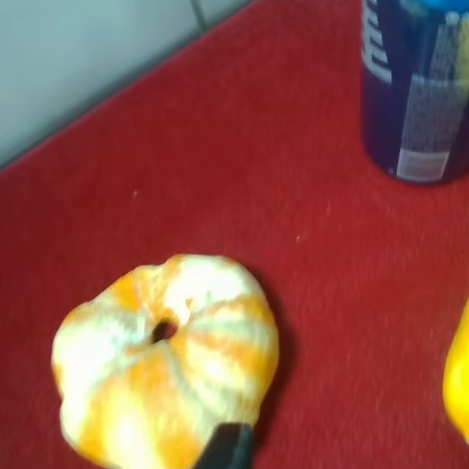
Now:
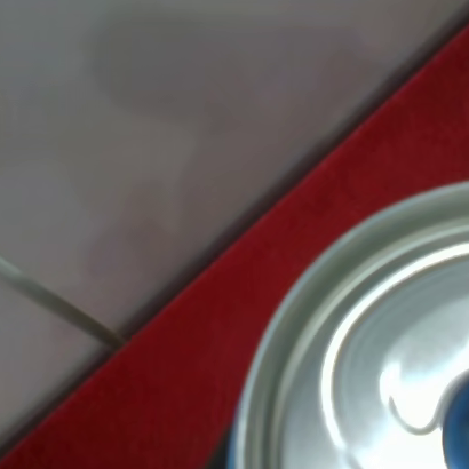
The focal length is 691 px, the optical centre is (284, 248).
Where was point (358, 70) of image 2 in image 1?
out of view
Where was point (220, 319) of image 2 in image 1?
[274, 17]
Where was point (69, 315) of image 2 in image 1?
out of view
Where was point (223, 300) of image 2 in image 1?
[277, 6]
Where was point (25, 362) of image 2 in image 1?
[153, 16]
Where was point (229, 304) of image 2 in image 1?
[281, 9]
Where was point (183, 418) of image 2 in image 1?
[247, 69]
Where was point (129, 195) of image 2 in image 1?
out of view
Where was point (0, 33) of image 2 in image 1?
out of view
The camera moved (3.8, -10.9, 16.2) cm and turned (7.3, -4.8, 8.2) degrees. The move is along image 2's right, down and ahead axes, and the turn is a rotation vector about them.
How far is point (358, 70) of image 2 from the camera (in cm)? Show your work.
Same point in image 1: out of view, so can't triangulate
Estimated depth ≈ 26.9 cm
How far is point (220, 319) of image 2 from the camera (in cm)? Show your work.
Same point in image 1: (274, 17)
Lens distortion: small
Corrected for the turn = (274, 17) rotated by (-7.3, 4.8, -8.2) degrees = (306, 111)
Disparity in y = 111 − 319 = -208 px
Pixels from centre = 111 − 248 = -137 px
Depth = (focal length × move down − pixels from centre × move ahead) / disparity = (691 × (-10.9) − (-137) × 16.2) / (-208) = (-7531.9 − (-2219.4)) / (-208) = -5312.5 / (-208) = 25.5 cm
